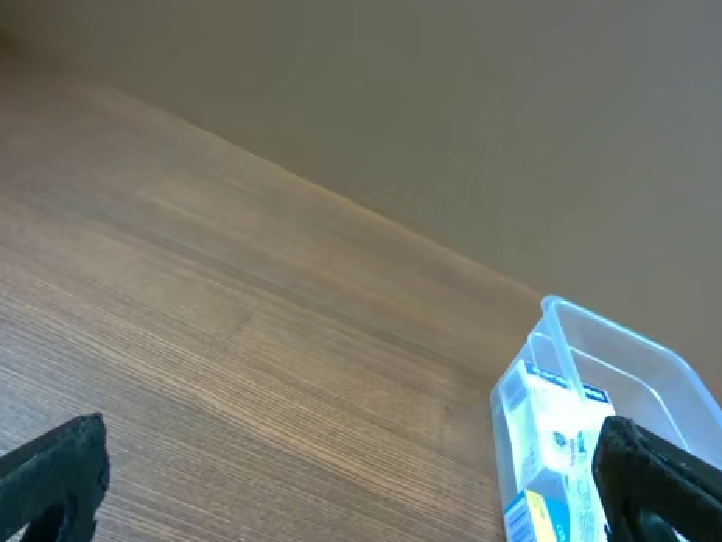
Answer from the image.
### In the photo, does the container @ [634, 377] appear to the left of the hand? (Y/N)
N

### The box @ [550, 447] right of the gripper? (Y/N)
Y

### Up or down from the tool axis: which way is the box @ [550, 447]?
Move the gripper down.

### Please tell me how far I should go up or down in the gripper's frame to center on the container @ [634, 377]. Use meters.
Shift 0.183 meters down.

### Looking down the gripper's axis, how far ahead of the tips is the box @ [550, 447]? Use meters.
About 0.152 meters along the axis.

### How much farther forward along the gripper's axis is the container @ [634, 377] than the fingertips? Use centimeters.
Approximately 24.6 centimeters.

